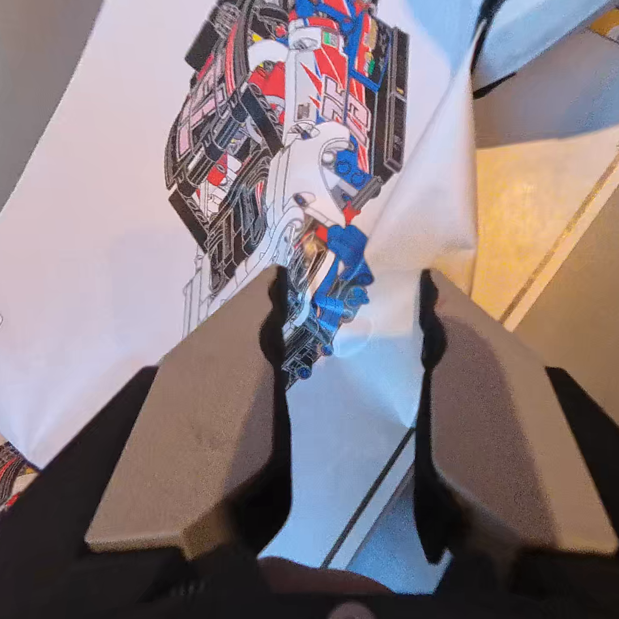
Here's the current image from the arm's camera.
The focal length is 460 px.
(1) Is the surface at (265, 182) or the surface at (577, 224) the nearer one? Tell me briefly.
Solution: The surface at (577, 224) is closest.
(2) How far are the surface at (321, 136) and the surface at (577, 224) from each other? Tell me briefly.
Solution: Looks like 0.101 m.
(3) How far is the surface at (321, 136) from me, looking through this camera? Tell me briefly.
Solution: Its depth is about 0.179 m.
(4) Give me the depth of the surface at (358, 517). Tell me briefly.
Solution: The surface at (358, 517) sits about 0.181 m away.
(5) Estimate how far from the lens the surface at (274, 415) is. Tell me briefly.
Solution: Close to 0.082 m.
